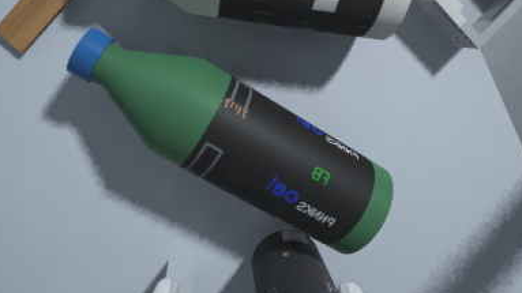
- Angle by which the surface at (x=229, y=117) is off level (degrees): 27
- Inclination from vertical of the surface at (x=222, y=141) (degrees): 87
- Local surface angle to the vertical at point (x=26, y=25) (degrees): 90
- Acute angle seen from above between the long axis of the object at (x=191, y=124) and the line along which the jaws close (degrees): 31
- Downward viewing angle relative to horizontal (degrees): 71
